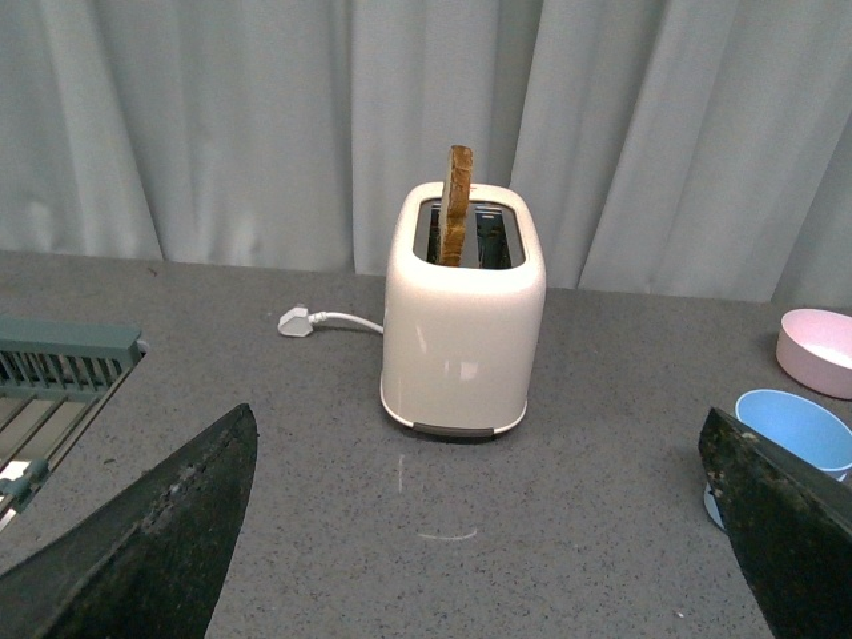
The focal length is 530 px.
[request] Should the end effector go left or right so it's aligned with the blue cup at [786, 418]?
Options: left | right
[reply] right
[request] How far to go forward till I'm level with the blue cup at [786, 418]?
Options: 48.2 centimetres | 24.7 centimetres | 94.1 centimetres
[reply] 24.7 centimetres
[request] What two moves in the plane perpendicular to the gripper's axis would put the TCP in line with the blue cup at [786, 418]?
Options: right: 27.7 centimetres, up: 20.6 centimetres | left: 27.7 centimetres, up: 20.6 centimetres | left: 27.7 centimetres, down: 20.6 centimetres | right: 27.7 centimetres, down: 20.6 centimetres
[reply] right: 27.7 centimetres, down: 20.6 centimetres
